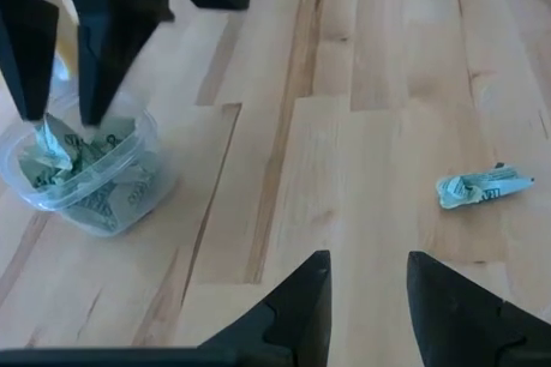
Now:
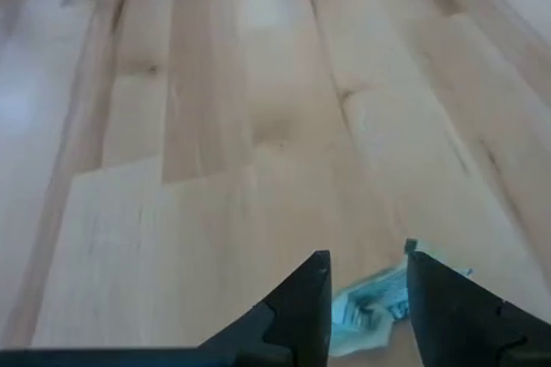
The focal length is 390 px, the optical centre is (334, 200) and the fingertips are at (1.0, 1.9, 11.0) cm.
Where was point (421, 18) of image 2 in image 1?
[542, 29]
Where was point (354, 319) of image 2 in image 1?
[461, 190]
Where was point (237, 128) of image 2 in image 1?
[399, 86]
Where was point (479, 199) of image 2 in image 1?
[550, 151]
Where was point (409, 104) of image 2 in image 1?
[518, 89]
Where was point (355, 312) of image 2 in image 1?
[463, 186]
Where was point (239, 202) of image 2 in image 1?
[397, 130]
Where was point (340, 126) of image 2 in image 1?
[467, 95]
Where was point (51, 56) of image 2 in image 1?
[275, 22]
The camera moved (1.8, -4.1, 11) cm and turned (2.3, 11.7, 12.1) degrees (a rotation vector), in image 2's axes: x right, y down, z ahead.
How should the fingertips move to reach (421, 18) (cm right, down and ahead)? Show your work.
In image 1: (542, 29)
Lens distortion: small, but there's too little parallax to triangulate reliably
Estimated depth: about 22.6 cm
Right of the camera = (x - centre x) * depth / focal length = (421 - 334) * 22.6 / 390 = 5.0 cm
Down from the camera = (y - centre y) * depth / focal length = (18 - 200) * 22.6 / 390 = -10.5 cm
Offset = (right, down, depth) - fingertips = (5.0, -10.5, 22.6) - (1.0, 1.9, 11.0) = (4.0, -12.4, 11.6) cm
Between the fingers? no
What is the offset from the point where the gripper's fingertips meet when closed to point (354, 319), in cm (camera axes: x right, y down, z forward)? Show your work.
In image 1: (461, 190)
Lens distortion: small
With the camera's turn undone = (461, 190) rotated by (-2.3, -11.7, -12.1) degrees = (375, 189)
Disparity in y = 189 - 319 = -130 px
Pixels from centre = 189 - 200 = -11 px
Depth = (focal length * move down - pixels from centre * move ahead) / disparity = (390 * (-4.1) - (-11) * 11) / (-130) = (-1599 - (-121)) / (-130) = -1478 / (-130) = 11.4 cm
Right of the camera = (x - centre x) * depth / focal length = (354 - 334) * 11.4 / 390 = 0.6 cm
Down from the camera = (y - centre y) * depth / focal length = (319 - 200) * 11.4 / 390 = 3.5 cm
Offset = (right, down, depth) - fingertips = (0.6, 3.5, 11.4) - (1.0, 1.9, 11.0) = (-0.4, 1.6, 0.4) cm
Between the fingers? maybe
